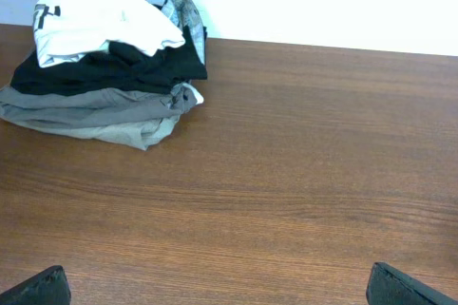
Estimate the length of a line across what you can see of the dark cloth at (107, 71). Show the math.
Physical size ≈ 26.9 cm
Endpoints: (13, 86), (196, 57)
Size in pixels = √((196 - 13)² + (86 - 57)²) = 185 px
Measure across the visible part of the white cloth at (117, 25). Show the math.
Physical size ≈ 20.0 cm
Endpoints: (35, 34), (169, 20)
Size in pixels = √((169 - 35)² + (34 - 20)²) = 135 px
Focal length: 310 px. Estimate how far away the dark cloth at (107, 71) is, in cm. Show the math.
Distance from the camera = focal length × physical size / size in pixels = 310 × 26.9 / 185 = 45.1 cm
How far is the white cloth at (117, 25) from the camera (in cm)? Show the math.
Distance from the camera = focal length × physical size / size in pixels = 310 × 20.0 / 135 = 45.9 cm
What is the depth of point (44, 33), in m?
0.442
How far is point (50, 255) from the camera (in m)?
0.357
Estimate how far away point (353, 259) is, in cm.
36.5
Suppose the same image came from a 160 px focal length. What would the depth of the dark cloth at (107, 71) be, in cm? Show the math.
Distance from the camera = focal length × physical size / size in pixels = 160 × 26.9 / 185 = 23.3 cm
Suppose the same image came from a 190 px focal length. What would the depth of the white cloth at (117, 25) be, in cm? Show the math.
Distance from the camera = focal length × physical size / size in pixels = 190 × 20.0 / 135 = 28.1 cm
